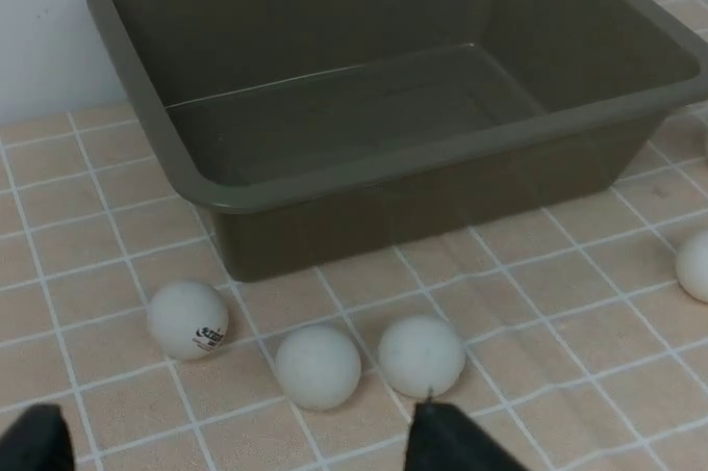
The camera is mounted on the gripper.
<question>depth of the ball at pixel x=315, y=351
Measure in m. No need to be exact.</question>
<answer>approx. 0.43 m</answer>
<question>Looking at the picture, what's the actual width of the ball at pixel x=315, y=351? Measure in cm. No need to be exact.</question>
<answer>approx. 4 cm</answer>
